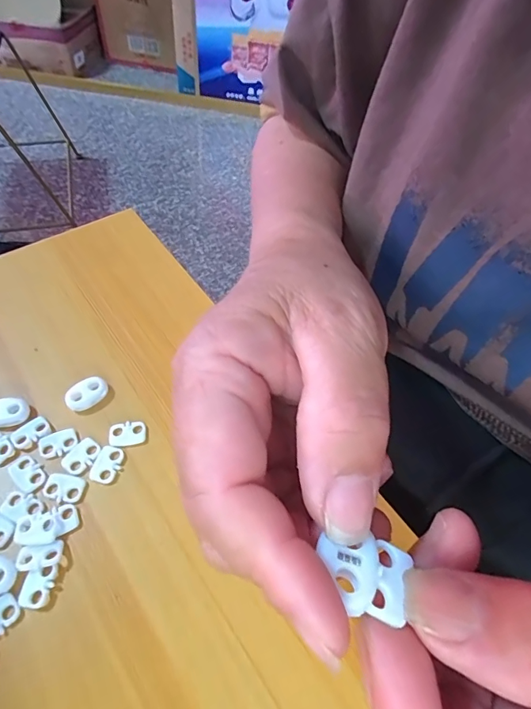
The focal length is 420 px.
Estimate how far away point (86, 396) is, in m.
0.225
